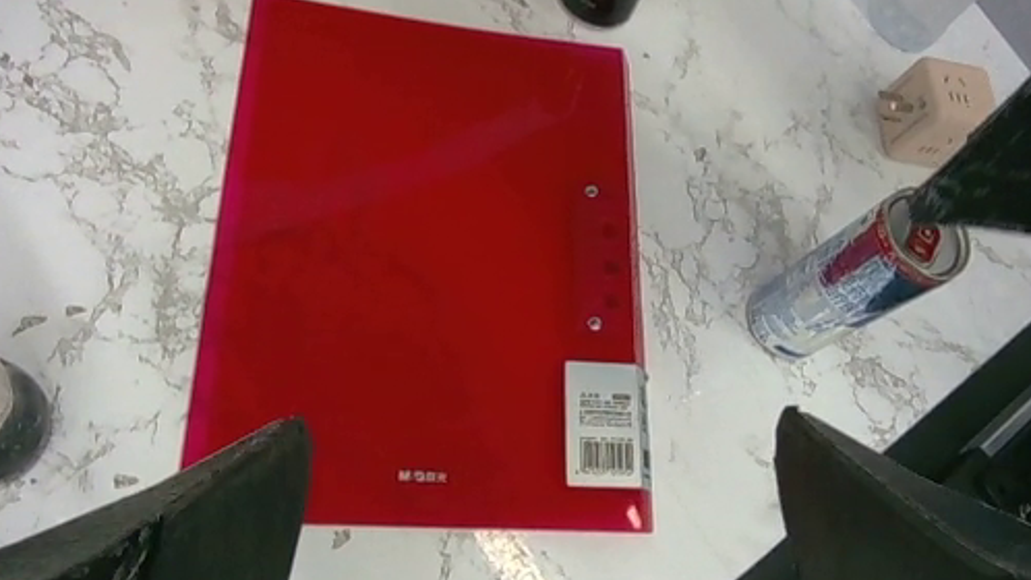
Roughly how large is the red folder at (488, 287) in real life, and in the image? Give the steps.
Physical span: about 23.7 cm
Opposite edges: (216, 247), (638, 310)
Span in the image = sqrt((638 - 216)^2 + (310 - 247)^2) = 427 px
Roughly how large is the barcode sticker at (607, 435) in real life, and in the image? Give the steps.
Physical span: about 7.0 cm
Opposite edges: (607, 363), (607, 487)
Span in the image = 487 - 363 = 124 px
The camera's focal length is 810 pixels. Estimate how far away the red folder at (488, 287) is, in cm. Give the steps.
Depth = focal length * physical span / span in the image = 810 * 23.7 / 427 = 45.0 cm
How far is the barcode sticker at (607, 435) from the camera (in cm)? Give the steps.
Depth = focal length * physical span / span in the image = 810 * 7.0 / 124 = 45.7 cm
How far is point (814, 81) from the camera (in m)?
0.61
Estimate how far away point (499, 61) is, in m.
0.52
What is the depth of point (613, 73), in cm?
54.3
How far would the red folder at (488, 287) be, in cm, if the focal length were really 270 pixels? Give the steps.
Depth = focal length * physical span / span in the image = 270 * 23.7 / 427 = 15.0 cm
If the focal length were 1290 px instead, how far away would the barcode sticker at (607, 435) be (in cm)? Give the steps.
Depth = focal length * physical span / span in the image = 1290 * 7.0 / 124 = 72.8 cm
